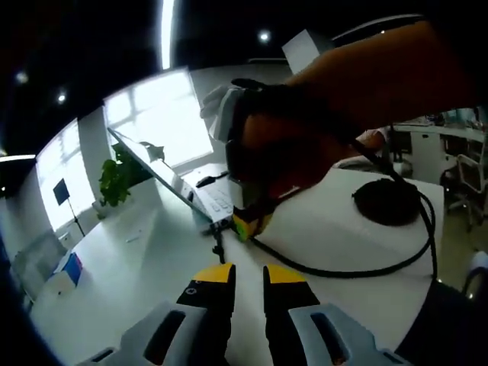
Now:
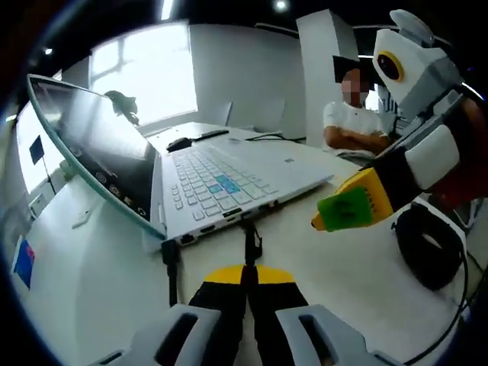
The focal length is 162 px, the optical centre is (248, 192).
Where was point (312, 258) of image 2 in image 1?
[293, 220]
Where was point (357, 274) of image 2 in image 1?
[322, 223]
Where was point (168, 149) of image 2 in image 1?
[198, 186]
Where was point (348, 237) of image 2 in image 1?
[318, 208]
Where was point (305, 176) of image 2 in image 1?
hidden
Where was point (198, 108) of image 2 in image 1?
[213, 149]
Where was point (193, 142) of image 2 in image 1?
[216, 179]
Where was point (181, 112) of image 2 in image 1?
[200, 155]
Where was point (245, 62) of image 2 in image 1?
hidden
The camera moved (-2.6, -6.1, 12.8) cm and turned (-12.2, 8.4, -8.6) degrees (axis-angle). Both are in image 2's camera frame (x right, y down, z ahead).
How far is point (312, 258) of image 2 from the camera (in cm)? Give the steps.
Match in image 1: (293, 220)
Lens distortion: too large to triangulate
Depth: about 12.9 cm
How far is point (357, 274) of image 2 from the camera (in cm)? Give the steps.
Match in image 1: (322, 223)
Lens distortion: too large to triangulate
Depth: about 10.3 cm
